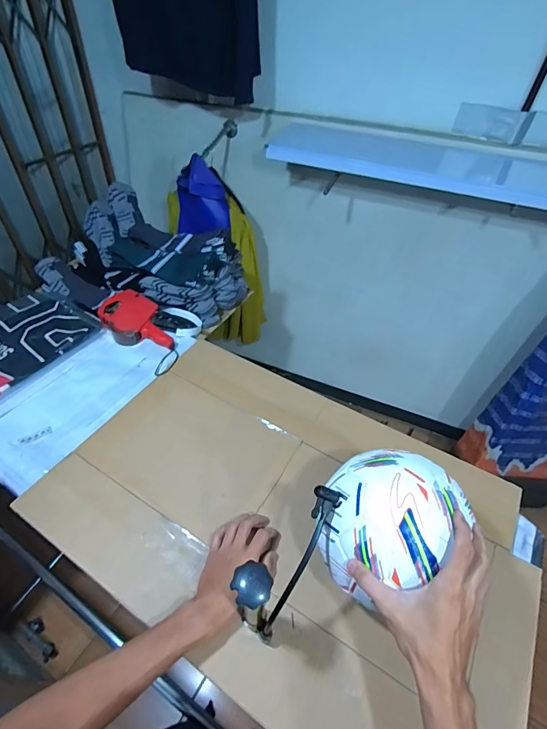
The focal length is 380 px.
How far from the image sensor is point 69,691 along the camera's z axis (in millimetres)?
412

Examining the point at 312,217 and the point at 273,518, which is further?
the point at 312,217

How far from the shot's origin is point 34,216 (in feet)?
6.032

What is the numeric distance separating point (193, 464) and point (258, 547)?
0.193 m

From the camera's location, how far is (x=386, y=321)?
72.27 inches

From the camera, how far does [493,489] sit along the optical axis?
0.671 meters

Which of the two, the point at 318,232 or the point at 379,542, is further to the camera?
the point at 318,232

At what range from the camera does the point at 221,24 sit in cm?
119.8

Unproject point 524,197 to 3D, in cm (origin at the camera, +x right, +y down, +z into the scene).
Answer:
(91.6, -61.0, 137.0)

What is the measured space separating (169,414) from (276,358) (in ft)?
4.422

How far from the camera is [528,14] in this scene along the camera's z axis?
1.163 m

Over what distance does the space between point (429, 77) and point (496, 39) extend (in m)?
0.226

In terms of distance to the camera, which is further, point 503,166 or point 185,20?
point 503,166

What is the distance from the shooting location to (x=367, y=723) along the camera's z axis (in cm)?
46.6

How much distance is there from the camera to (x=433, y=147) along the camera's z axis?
141.3 cm

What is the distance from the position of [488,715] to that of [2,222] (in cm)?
227.8

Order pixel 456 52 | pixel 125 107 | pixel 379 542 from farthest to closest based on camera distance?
pixel 125 107 → pixel 456 52 → pixel 379 542

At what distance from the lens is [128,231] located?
1238 millimetres

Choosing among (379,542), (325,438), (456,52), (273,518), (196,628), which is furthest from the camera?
(456,52)

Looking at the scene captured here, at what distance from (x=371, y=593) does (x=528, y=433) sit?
1385 mm

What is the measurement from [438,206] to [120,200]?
1.183 metres

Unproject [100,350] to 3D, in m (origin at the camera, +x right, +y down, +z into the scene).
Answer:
(-0.424, -0.033, 0.918)

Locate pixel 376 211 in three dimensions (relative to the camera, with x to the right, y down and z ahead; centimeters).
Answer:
(43.3, -64.2, 157.1)
